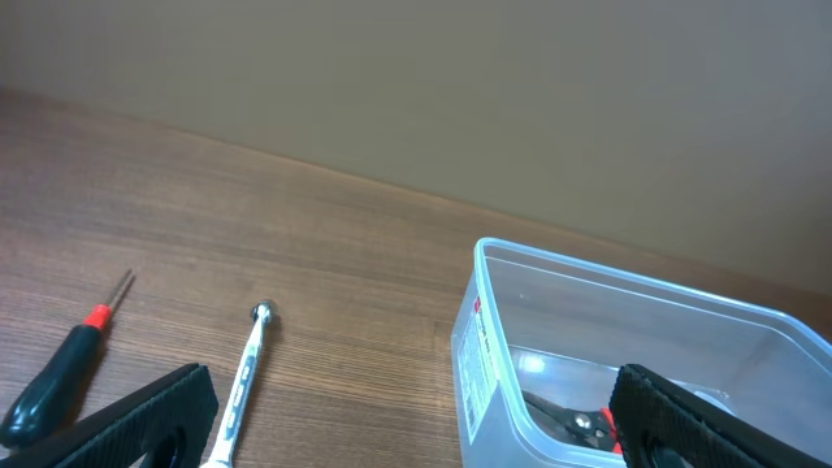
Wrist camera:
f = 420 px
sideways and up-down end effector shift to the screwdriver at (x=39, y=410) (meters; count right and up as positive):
[-0.19, -0.10]
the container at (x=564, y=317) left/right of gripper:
right
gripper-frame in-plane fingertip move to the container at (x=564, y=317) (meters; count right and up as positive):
[0.13, -0.16]
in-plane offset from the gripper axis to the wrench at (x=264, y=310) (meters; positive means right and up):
[-0.11, -0.12]
